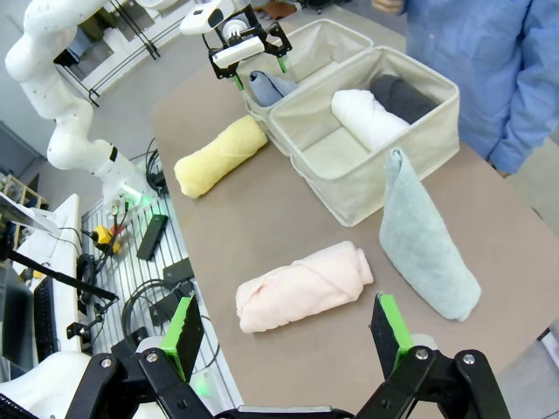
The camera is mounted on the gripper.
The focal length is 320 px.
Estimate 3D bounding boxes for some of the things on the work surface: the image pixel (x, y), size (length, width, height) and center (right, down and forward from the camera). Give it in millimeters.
1. light blue rolled towel: [414, 236], [182, 72, 200], [197, 56, 376] mm
2. pink rolled towel: [336, 275], [211, 82, 79], [39, 129, 481] mm

